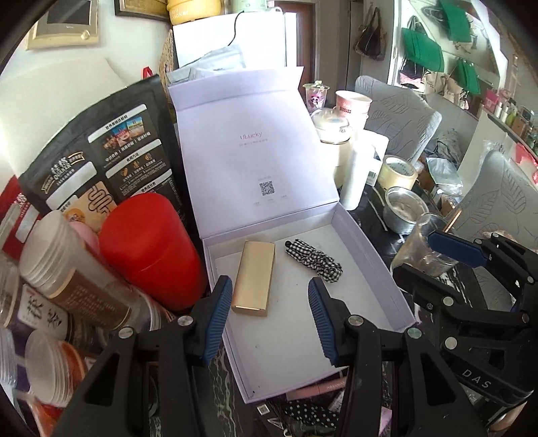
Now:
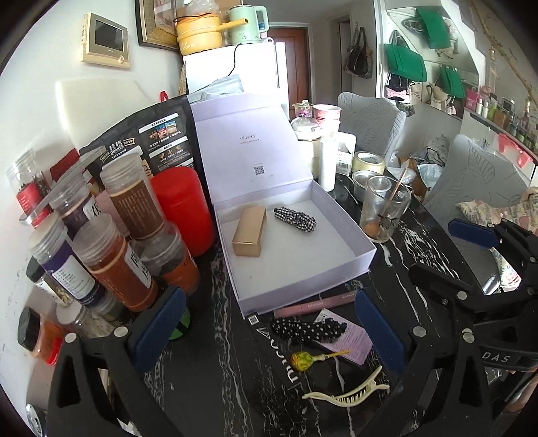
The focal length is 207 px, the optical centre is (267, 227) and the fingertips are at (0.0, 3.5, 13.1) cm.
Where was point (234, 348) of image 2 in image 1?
[241, 429]
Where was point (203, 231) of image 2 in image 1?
[188, 281]
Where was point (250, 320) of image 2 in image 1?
[259, 409]
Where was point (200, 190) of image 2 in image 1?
[180, 232]
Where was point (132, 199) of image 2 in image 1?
[72, 300]
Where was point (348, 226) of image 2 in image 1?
[381, 276]
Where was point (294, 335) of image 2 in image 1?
[310, 423]
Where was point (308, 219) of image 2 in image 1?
[332, 267]
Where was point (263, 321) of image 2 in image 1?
[274, 405]
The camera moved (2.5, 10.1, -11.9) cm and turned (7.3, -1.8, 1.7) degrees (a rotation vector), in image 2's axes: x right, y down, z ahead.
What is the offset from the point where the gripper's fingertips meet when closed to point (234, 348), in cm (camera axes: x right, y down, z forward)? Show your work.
In image 1: (241, 429)
Lens distortion: too large to triangulate
Estimated depth ~ 25.1 cm
Right of the camera ~ -4.7 cm
Down from the camera ~ 17.0 cm
From the fingertips = (right, down, depth) - fingertips = (-4.7, 17.0, 25.1) - (0.0, 3.5, 13.1) = (-4.7, 13.5, 12.0) cm
Would closing now pinch that exact spot? no
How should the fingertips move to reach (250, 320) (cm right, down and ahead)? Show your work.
In image 1: (259, 409)
Lens distortion: too large to triangulate
Estimated depth ~ 25.8 cm
Right of the camera ~ -2.4 cm
Down from the camera ~ 12.5 cm
From the fingertips = (right, down, depth) - fingertips = (-2.4, 12.5, 25.8) - (0.0, 3.5, 13.1) = (-2.4, 9.0, 12.7) cm
Would closing now pinch that exact spot? no
